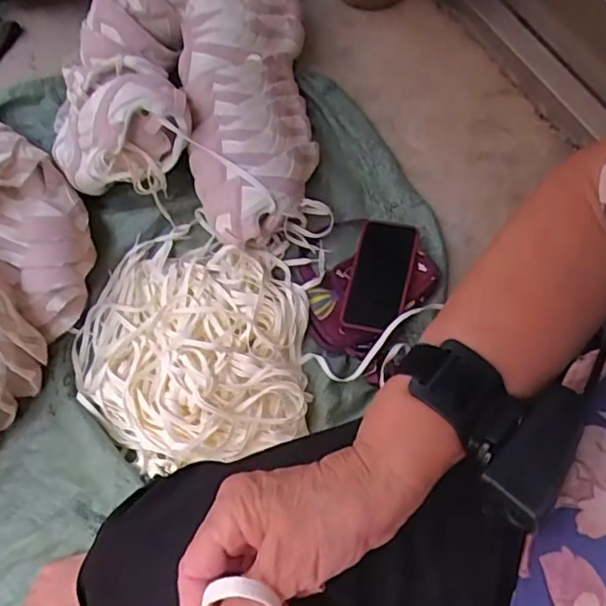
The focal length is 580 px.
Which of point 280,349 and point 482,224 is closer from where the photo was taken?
point 280,349

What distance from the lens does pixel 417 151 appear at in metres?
0.950

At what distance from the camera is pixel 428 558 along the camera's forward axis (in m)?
0.323

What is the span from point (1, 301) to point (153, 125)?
29.2cm

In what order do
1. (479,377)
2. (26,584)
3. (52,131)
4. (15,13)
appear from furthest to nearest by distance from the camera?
(15,13), (52,131), (26,584), (479,377)

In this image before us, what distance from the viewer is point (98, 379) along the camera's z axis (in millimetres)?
785

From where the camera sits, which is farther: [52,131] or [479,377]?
[52,131]

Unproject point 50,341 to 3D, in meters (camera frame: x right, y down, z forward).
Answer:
(-0.348, 0.053, 0.823)

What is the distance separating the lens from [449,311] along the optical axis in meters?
0.289

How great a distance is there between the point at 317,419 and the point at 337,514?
1.657ft

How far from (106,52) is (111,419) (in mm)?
534

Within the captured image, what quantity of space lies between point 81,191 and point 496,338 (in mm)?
728

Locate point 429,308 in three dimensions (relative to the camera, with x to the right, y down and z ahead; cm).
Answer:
(17.6, 0.7, 79.1)

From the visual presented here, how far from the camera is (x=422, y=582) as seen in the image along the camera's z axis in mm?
326

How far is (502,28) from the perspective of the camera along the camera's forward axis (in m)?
1.036

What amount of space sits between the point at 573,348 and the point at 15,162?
75.2 centimetres

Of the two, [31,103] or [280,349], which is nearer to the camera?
[280,349]

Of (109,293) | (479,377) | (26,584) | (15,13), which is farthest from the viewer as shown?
(15,13)

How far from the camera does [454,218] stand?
0.867 meters

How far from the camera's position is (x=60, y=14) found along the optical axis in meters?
1.038

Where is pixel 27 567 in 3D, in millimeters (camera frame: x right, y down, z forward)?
(-333, 321, 725)

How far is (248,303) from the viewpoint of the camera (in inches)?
30.57

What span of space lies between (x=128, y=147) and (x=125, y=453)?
40.3 centimetres
